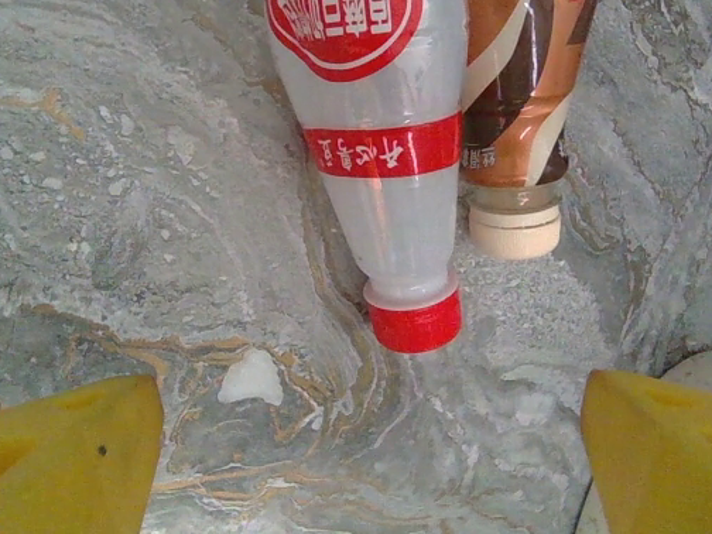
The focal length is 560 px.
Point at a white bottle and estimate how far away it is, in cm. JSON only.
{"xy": [363, 96], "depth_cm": 13.8}
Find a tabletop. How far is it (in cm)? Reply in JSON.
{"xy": [72, 139], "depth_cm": 14.4}
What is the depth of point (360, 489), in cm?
19.6
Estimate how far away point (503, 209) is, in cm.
18.9
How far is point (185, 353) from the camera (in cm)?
16.2
